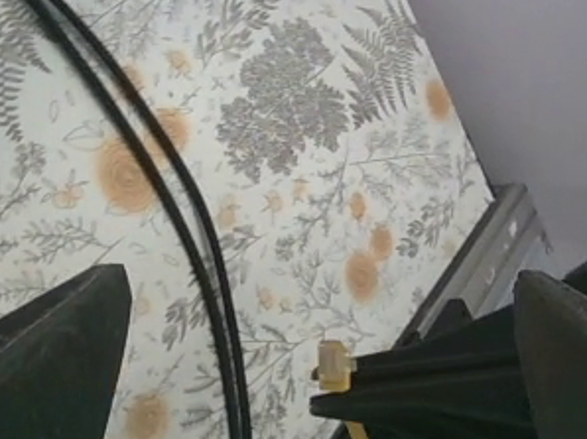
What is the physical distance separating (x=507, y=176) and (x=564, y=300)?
2.352 feet

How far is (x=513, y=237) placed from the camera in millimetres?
790

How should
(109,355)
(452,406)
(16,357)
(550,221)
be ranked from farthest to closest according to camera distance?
1. (550,221)
2. (452,406)
3. (109,355)
4. (16,357)

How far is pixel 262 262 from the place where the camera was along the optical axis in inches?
20.78

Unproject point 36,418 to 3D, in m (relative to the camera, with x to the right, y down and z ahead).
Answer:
(-0.034, 0.026, 0.105)

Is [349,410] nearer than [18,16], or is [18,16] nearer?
[349,410]

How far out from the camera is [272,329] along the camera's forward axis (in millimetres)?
526

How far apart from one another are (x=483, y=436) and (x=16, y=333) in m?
0.203

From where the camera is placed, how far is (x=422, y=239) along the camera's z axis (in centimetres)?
67.3

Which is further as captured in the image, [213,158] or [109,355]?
[213,158]

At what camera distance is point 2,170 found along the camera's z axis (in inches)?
15.79

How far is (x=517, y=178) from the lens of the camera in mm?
803

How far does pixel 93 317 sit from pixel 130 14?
38.0cm

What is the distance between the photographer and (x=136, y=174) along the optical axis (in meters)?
0.462

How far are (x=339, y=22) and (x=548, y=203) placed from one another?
322 mm

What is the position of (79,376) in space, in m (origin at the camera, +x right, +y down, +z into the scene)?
(-0.033, 0.024, 0.122)

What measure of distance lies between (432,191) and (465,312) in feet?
0.369

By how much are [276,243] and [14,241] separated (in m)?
0.192

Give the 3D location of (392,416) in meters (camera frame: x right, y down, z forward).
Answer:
(0.036, 0.070, 0.275)

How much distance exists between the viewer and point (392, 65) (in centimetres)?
67.9

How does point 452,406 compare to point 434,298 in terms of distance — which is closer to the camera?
point 452,406

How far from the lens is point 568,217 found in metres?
0.801

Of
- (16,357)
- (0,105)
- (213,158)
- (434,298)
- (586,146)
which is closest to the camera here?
(16,357)
